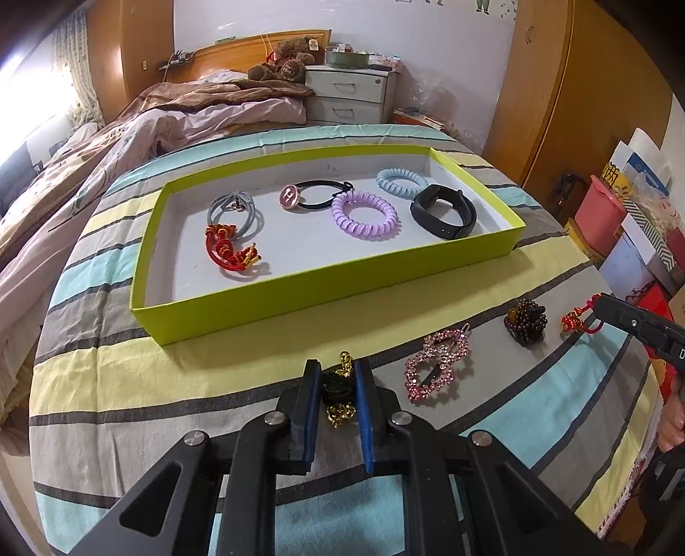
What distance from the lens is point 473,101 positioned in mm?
1084

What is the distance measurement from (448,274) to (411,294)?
1.47 inches

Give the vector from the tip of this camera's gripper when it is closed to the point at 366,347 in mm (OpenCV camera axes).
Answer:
(15, -9, 9)

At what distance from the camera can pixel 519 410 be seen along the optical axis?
11.6 centimetres

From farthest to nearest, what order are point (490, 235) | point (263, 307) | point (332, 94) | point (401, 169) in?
point (332, 94) > point (401, 169) > point (490, 235) > point (263, 307)

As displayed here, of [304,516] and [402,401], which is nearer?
[304,516]

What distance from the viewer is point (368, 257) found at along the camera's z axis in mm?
131

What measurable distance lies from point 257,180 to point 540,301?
0.27 m

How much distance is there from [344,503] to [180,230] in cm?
22.4

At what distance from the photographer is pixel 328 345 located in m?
0.14

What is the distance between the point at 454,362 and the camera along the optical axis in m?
0.14

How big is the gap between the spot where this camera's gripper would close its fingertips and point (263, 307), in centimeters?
5.0

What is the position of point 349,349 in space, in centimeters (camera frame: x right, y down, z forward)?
(0.5, 2.7, 13.8)

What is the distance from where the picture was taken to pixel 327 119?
1.09 meters

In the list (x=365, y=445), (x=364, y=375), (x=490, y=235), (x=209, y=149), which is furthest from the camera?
(x=209, y=149)

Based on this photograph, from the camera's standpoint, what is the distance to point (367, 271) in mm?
141

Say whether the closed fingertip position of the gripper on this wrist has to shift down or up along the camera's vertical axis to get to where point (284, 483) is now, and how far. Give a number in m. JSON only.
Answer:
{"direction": "down", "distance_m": 0.047}

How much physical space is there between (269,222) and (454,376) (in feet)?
0.55

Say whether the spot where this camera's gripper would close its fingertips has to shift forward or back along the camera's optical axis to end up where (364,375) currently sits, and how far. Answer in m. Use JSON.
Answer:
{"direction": "back", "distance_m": 0.024}

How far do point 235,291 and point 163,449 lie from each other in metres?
0.09

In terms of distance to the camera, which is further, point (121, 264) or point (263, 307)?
point (121, 264)

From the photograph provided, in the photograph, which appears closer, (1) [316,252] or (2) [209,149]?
(1) [316,252]

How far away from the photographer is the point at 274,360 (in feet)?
0.43

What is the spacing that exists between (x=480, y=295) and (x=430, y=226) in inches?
2.64

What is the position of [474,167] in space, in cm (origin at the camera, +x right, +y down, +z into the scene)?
(19.7, -19.4, 31.3)

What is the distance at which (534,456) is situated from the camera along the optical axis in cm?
9.7

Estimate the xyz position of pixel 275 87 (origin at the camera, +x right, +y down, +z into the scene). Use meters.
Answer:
(-0.311, -1.024, 0.939)
